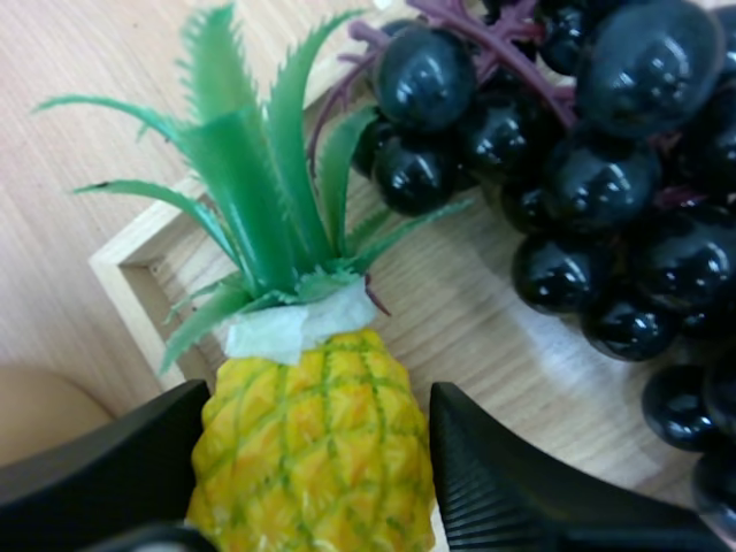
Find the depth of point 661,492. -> The camera is 12.2 cm from point 661,492.
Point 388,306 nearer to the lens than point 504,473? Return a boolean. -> False
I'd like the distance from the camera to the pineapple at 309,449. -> 8.2 cm.
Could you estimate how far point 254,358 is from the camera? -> Close to 9.9 cm.
